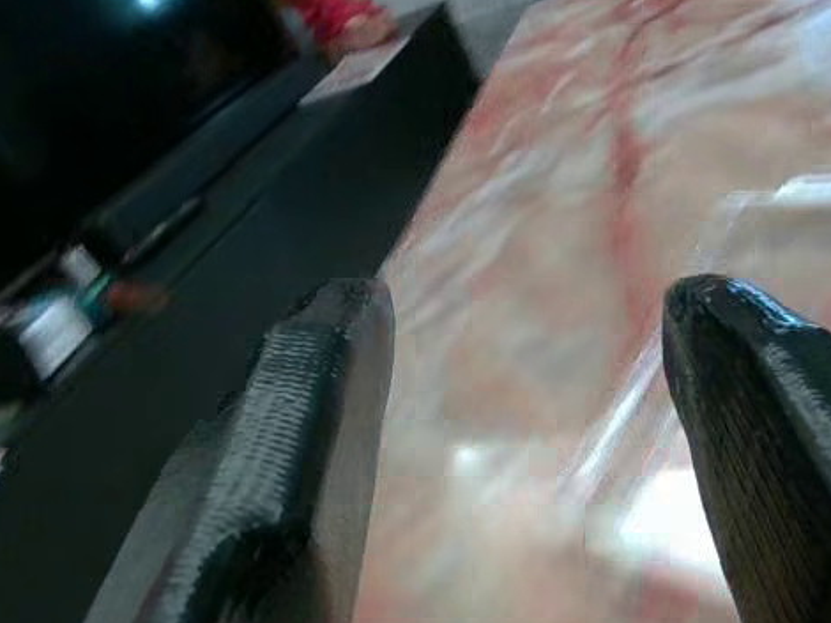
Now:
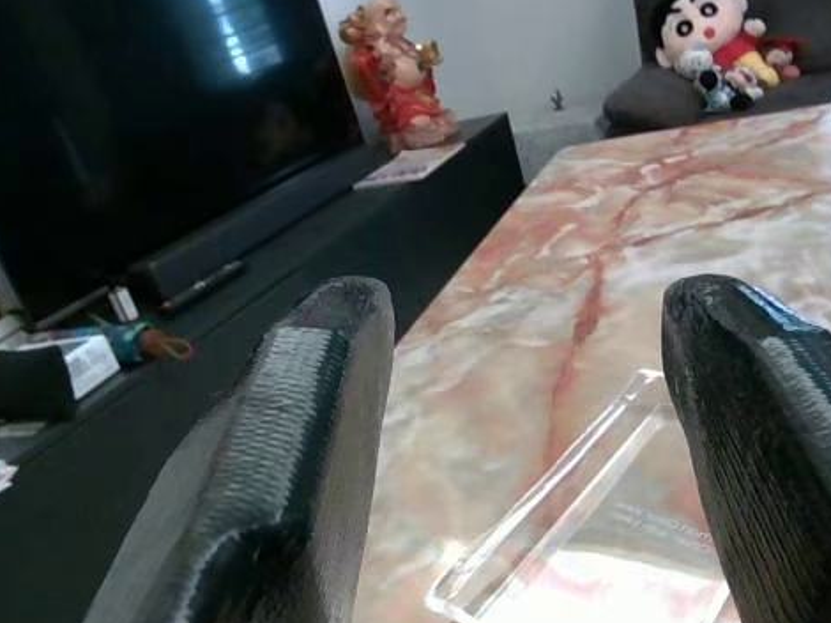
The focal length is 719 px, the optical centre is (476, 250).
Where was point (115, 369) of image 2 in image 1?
[85, 333]
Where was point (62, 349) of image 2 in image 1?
[21, 324]
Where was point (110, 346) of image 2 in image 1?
[74, 309]
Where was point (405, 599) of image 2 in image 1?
[514, 513]
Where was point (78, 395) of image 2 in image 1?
[50, 369]
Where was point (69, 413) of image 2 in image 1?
[44, 389]
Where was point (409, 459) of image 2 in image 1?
[465, 351]
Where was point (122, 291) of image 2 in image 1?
[76, 250]
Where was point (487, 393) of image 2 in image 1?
[534, 263]
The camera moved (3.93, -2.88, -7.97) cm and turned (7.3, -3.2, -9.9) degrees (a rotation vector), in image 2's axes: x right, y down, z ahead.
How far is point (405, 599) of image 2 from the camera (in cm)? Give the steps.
Same point in image 1: (514, 513)
Lens distortion: small
Without the rotation = (514, 513) rotated by (-7.3, 3.2, 9.9) degrees = (501, 630)
Parallax in x = 501 - 405 = 96 px
Pixels from centre = 501 - 476 = 25 px
Depth = (focal length * move right - pixels from centre * move ahead) / parallax = (719 * 3.93 - 25 * (-7.97)) / 96 = (2825.67 - (-199.25)) / 96 = 3024.92 / 96 = 31.5 cm
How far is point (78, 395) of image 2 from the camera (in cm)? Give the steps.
Same point in image 1: (50, 369)
Lens distortion: small
Without the rotation = (50, 369) rotated by (-7.3, 3.2, 9.9) degrees = (72, 388)
Parallax in y = 388 - 395 = -7 px, too small to triangulate
Depth by eye ~ 99.5 cm
